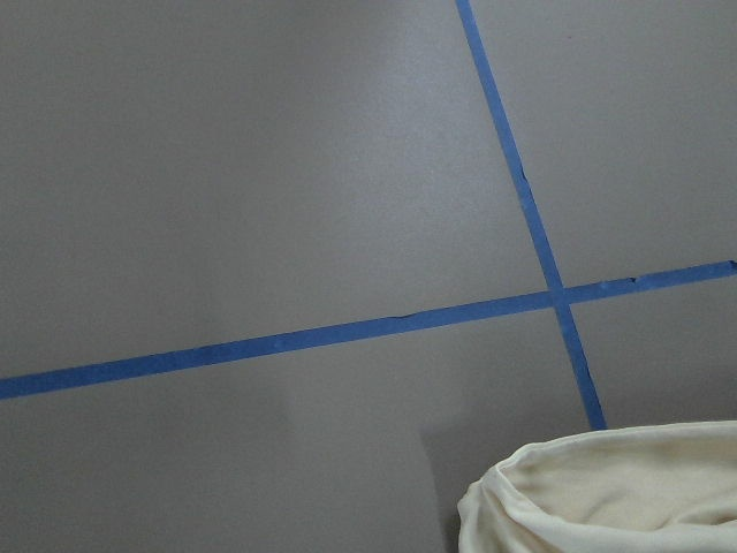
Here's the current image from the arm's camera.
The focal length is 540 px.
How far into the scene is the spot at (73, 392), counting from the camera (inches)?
10.4in
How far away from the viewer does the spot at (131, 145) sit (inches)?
12.2in
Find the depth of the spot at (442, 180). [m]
0.332m
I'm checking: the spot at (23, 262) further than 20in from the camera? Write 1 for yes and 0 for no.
0
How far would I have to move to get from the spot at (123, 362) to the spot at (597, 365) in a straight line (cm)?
25.9cm
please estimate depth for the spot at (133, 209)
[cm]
29.8cm
